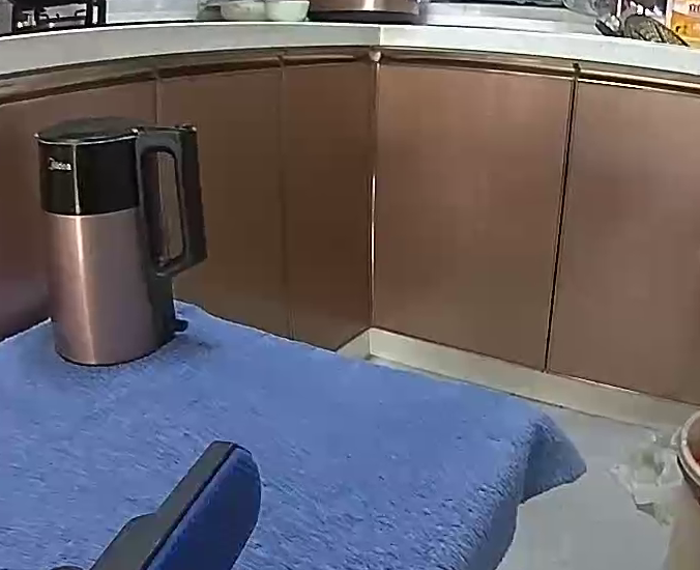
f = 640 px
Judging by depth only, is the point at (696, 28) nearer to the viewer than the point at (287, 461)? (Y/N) N.
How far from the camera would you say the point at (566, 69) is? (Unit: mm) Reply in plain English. 1113 mm from the camera.
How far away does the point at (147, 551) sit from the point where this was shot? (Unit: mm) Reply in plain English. Roughly 87 mm.
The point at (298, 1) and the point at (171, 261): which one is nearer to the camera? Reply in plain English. The point at (171, 261) is in front.
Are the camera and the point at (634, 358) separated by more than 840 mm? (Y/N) Y.
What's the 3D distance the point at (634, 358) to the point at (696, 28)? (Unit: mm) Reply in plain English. About 850 mm, straight-line.
